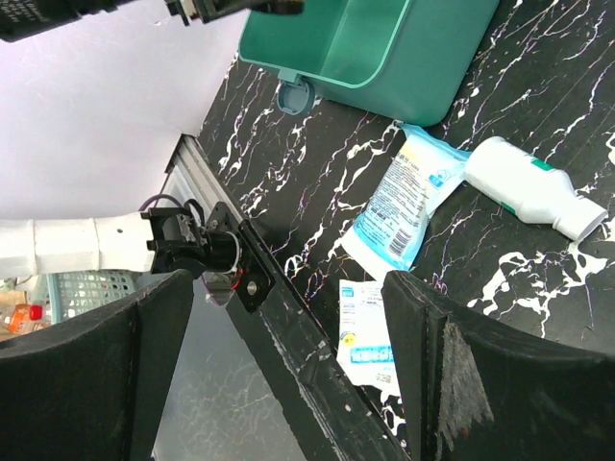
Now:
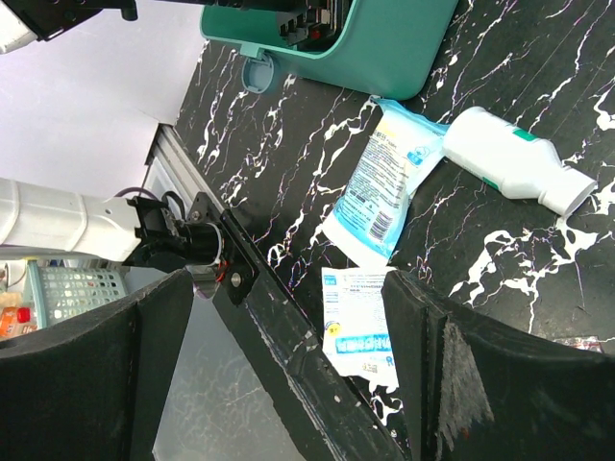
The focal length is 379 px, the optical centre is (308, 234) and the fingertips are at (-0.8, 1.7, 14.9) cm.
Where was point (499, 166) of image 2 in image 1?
[517, 192]
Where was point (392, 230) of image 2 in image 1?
[410, 247]
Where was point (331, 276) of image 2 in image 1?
[348, 288]
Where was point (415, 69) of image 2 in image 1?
[439, 99]
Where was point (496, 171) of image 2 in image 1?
[514, 196]
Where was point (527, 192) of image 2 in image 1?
[542, 217]
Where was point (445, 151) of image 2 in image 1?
[466, 175]
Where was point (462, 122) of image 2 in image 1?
[484, 150]
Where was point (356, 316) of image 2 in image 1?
[372, 327]
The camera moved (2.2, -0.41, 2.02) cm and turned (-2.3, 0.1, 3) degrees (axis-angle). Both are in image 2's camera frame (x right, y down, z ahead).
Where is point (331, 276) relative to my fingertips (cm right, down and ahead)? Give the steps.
Match in image 1: (348, 288)
Lens distortion: small
Without the rotation = (348, 288) rotated by (2.3, -0.1, -3) degrees = (350, 270)
Shift in x = 350 - 331 = 19 px
Pixels from centre = 350 - 308 = 42 px
Depth = (focal length * move right - pixels from centre * move ahead) / shift = (379 * 2.2 - 42 * 2.02) / 19 = (833.8 - 84.84) / 19 = 748.96 / 19 = 39.4 cm
Right of the camera = (x - centre x) * depth / focal length = (331 - 308) * 39.4 / 379 = 2.4 cm
Down from the camera = (y - centre y) * depth / focal length = (276 - 234) * 39.4 / 379 = 4.4 cm
From the fingertips = (right, down, depth) - fingertips = (2.4, 4.4, 39.4) - (-0.8, 1.7, 14.9) = (3.2, 2.7, 24.5) cm
Between the fingers? no
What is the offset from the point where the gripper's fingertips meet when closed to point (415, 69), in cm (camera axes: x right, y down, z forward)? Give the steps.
Match in image 1: (439, 99)
Lens distortion: small
Without the rotation = (439, 99) rotated by (2.3, -0.1, -3) degrees = (433, 75)
Shift in x = 433 - 415 = 18 px
Pixels from centre = 433 - 308 = 125 px
Depth = (focal length * move right - pixels from centre * move ahead) / shift = (379 * 2.2 - 125 * 2.02) / 18 = (833.8 - 252.5) / 18 = 581.3 / 18 = 32.3 cm
Right of the camera = (x - centre x) * depth / focal length = (415 - 308) * 32.3 / 379 = 9.1 cm
Down from the camera = (y - centre y) * depth / focal length = (69 - 234) * 32.3 / 379 = -14.1 cm
From the fingertips = (right, down, depth) - fingertips = (9.1, -14.1, 32.3) - (-0.8, 1.7, 14.9) = (9.9, -15.8, 17.4) cm
Between the fingers? no
